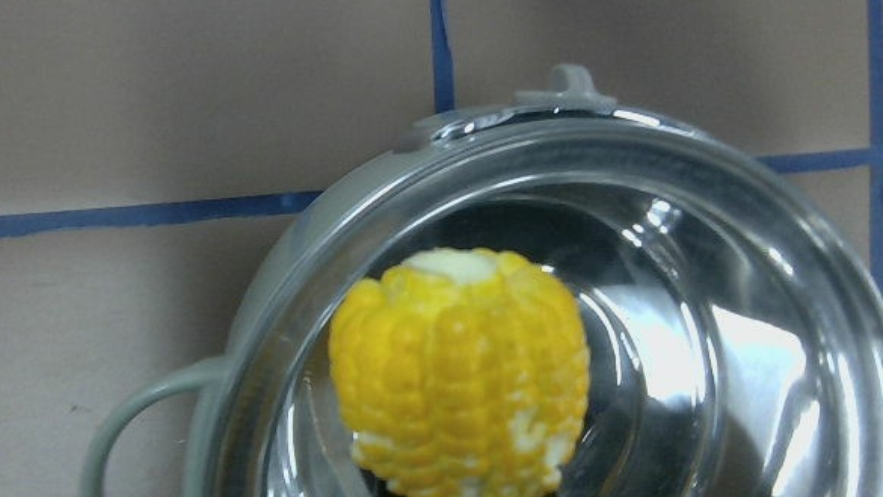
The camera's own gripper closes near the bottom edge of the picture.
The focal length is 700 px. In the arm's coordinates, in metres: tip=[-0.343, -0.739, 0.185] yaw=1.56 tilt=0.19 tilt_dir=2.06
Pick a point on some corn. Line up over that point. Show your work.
Corn: pixel (458, 354)
Where the gripper would land: (458, 488)
Error right in the picture ≈ -0.008 m
Error up in the picture ≈ 0.039 m
Picture right, in the arm's axes = (cos(yaw), sin(yaw)) = (cos(1.56), sin(1.56)) = (0.011, 1.000)
Picture up, in the arm's axes = (-sin(yaw), cos(yaw)) = (-1.000, 0.011)
Move = error right · picture right + error up · picture up = -0.008 · (0.011, 1.000) + 0.039 · (-1.000, 0.011) = (-0.039, -0.008) m
Goal = tip + move = (-0.343, -0.739) + (-0.039, -0.008) = (-0.382, -0.747) m
Distance to move = √((-0.039)² + (-0.008)²) = 0.040 m
Lined up before moving (within 0.02 m)? 0.040 ≥ 0.02, so no
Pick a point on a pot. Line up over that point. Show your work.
Pot: pixel (734, 324)
Where the gripper would land: (458, 488)
Error right in the picture ≈ 0.137 m
Error up in the picture ≈ 0.017 m
Picture right, in the arm's axes = (cos(yaw), sin(yaw)) = (cos(1.56), sin(1.56)) = (0.011, 1.000)
Picture up, in the arm's axes = (-sin(yaw), cos(yaw)) = (-1.000, 0.011)
Move = error right · picture right + error up · picture up = 0.137 · (0.011, 1.000) + 0.017 · (-1.000, 0.011) = (-0.015, 0.137) m
Goal = tip + move = (-0.343, -0.739) + (-0.015, 0.137) = (-0.358, -0.602) m
Distance to move = √((-0.015)² + 0.137²) = 0.138 m
Lined up before moving (within 0.02 m)? 0.138 ≥ 0.02, so no
